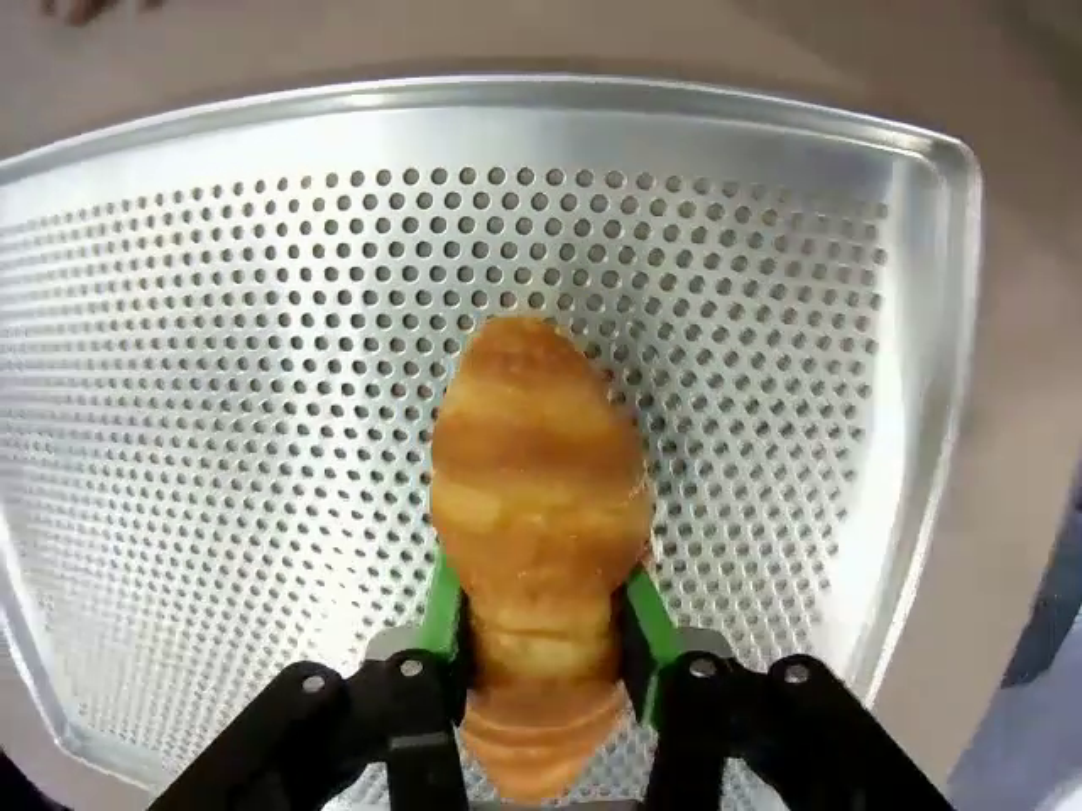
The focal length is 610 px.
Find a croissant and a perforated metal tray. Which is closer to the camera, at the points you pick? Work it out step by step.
Croissant: pixel (543, 502), depth: about 12.1 cm
Perforated metal tray: pixel (245, 286), depth: about 17.4 cm
Depths: 12.1 < 17.4
Answer: croissant
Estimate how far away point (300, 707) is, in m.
0.087
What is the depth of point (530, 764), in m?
0.129
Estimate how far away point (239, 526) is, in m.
0.196
